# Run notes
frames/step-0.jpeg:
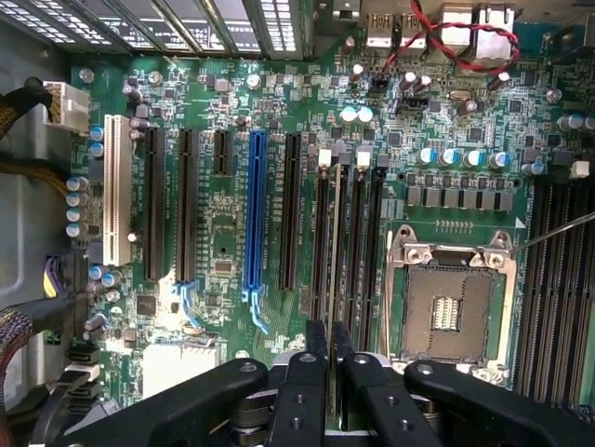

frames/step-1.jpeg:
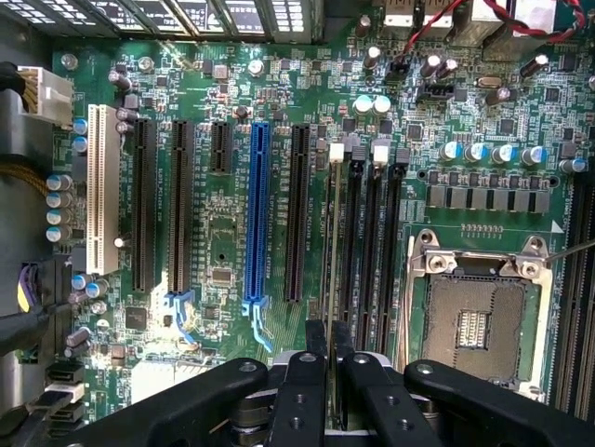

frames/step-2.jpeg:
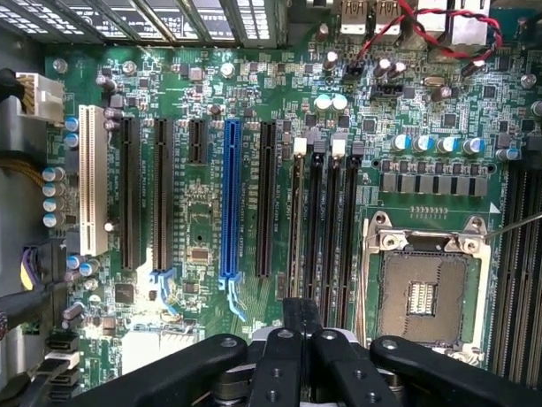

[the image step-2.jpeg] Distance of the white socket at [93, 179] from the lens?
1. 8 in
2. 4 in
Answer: 1.
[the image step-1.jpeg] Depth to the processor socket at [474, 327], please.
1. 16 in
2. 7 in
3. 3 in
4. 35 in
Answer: 2.
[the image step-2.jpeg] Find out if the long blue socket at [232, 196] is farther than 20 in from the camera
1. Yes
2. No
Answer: 2.
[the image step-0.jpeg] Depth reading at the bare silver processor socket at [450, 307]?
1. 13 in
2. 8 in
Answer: 2.
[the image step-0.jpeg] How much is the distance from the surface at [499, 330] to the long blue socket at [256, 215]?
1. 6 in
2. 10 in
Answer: 1.
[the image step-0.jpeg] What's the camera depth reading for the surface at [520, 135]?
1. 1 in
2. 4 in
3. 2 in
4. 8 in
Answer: 4.
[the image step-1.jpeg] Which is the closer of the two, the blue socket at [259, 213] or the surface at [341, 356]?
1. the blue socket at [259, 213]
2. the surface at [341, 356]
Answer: 2.
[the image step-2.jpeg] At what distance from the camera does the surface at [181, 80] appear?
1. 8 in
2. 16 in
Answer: 1.
